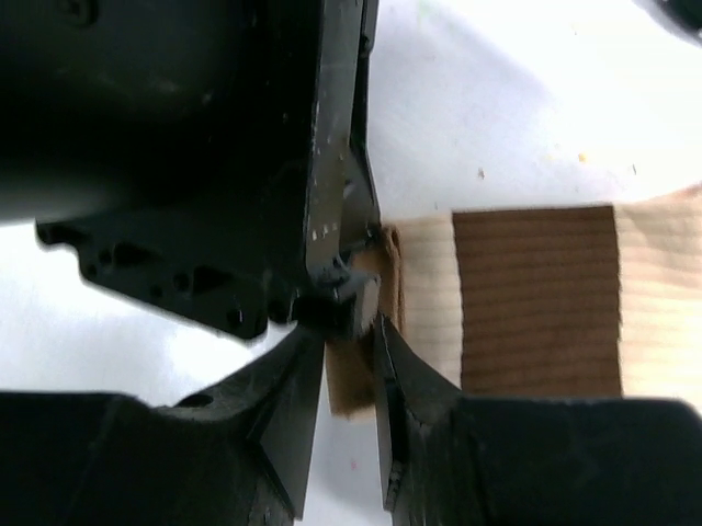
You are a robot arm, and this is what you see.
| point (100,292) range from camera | 6.5 in |
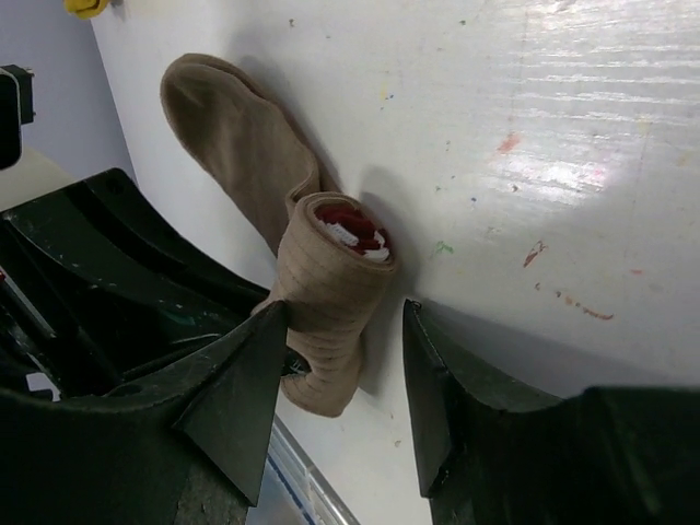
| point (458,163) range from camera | 4.5 in |
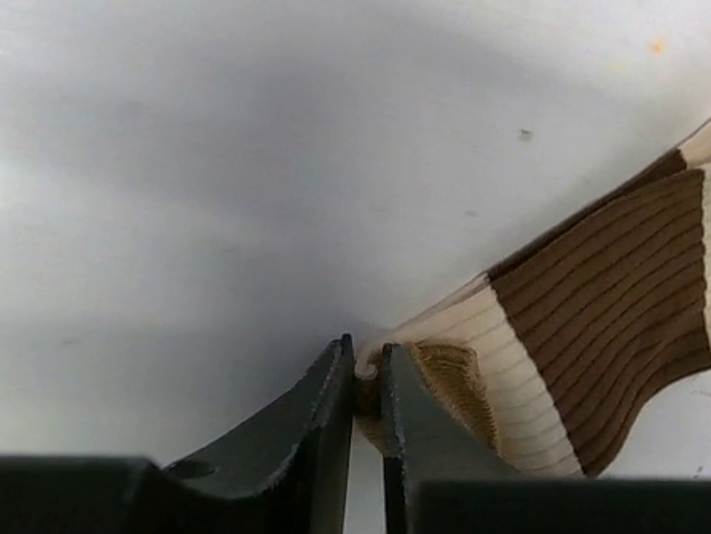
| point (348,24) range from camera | 5.0 in |
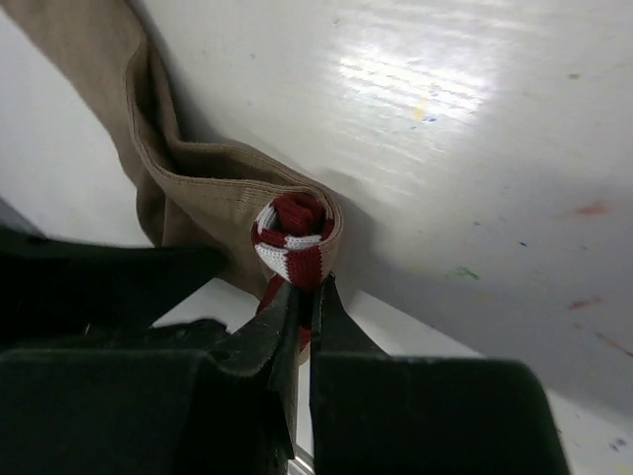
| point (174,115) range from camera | 6.3 in |
